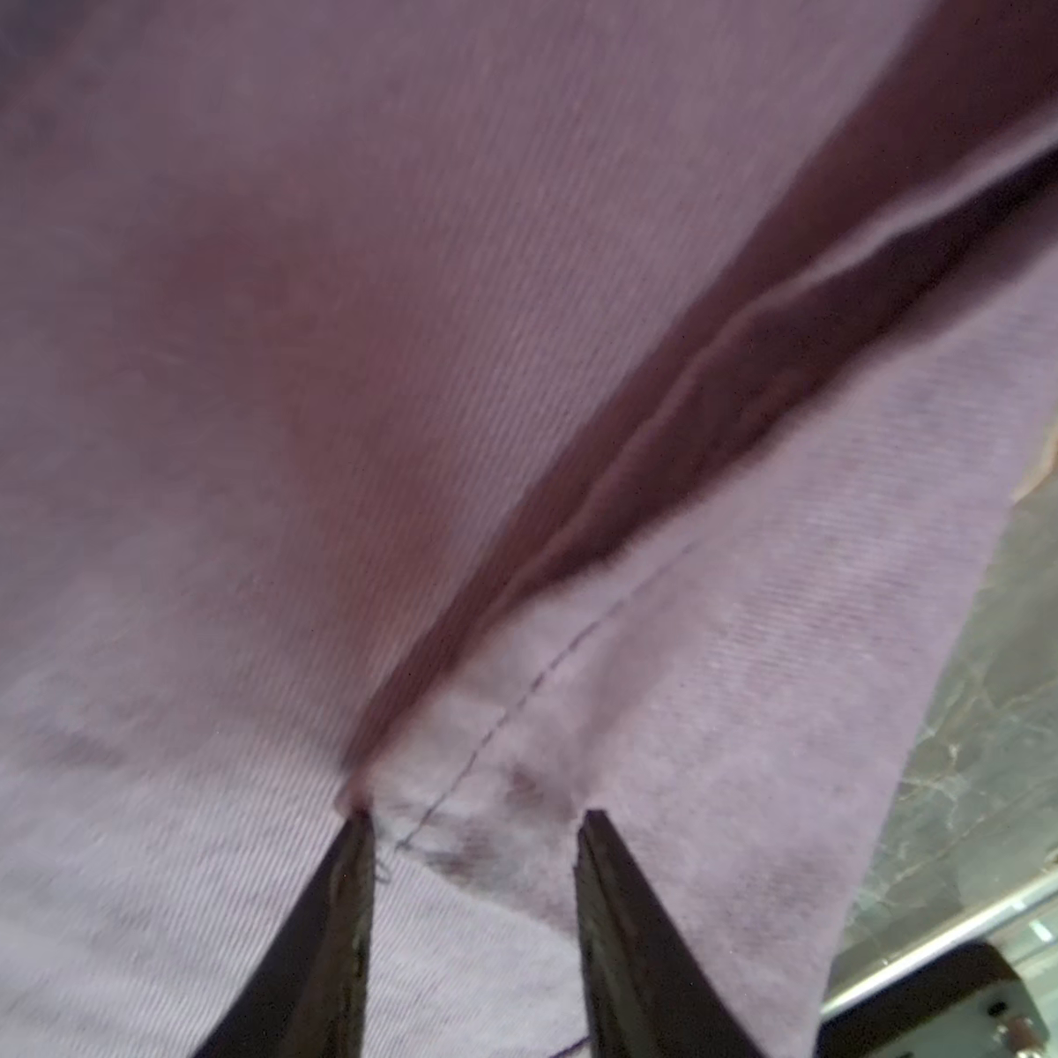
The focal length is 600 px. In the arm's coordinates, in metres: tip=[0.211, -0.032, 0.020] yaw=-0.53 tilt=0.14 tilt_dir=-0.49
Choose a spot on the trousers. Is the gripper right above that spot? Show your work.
Trousers: at (182, 367)
Going straight down, the gripper lands at: (454, 798)
Gap right in the image ≈ -0.031 m
Gap up in the image ≈ 0.071 m
Image right, in the arm's axes = (cos(yaw), sin(yaw)) = (cos(-0.53), sin(-0.53)) = (0.863, -0.506)
Image up, in the arm's axes = (-sin(yaw), cos(yaw)) = (0.506, 0.863)
Move = gap right · image right + gap up · image up = -0.031 · (0.863, -0.506) + 0.071 · (0.506, 0.863) = (0.009, 0.077) m
New position = tip + move = (0.211, -0.032) + (0.009, 0.077) = (0.220, 0.045) m
Distance to move = √(0.009² + 0.077²) = 0.078 m
Lined up (within 0.02 m)? 0.078 ≥ 0.02, so no
